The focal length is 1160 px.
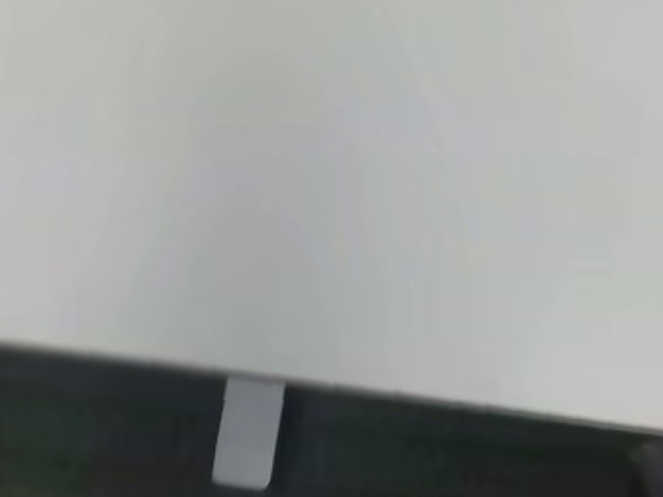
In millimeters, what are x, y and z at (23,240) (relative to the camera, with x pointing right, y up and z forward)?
(-124, 3, 474)

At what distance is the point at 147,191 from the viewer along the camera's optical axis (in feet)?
1.568

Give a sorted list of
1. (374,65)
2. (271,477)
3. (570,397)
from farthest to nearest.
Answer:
(271,477) > (374,65) > (570,397)

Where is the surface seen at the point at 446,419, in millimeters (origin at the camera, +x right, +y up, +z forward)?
(123, -183, 1240)

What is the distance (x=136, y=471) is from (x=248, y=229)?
0.818 m

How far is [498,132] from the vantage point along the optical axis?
1.576 feet

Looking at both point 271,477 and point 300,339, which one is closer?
point 300,339

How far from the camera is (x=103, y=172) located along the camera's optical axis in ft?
1.576

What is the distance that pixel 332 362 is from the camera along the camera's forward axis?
1.500ft

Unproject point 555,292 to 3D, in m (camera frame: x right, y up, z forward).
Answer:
(0.089, -0.017, 0.462)

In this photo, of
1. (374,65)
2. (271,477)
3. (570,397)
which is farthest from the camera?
(271,477)

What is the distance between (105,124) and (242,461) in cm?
77.3

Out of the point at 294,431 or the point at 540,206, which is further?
the point at 294,431

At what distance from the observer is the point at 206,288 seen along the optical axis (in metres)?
0.466

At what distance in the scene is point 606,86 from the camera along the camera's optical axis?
0.484 meters

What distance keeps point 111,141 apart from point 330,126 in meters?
0.091

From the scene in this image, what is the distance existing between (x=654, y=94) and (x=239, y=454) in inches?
32.00

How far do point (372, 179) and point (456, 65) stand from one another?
0.201 ft

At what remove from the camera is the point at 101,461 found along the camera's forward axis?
123.8cm

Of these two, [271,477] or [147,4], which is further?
[271,477]

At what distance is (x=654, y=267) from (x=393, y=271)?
0.340 ft

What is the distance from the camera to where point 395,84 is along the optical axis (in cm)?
48.7

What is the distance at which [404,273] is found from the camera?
0.466 metres
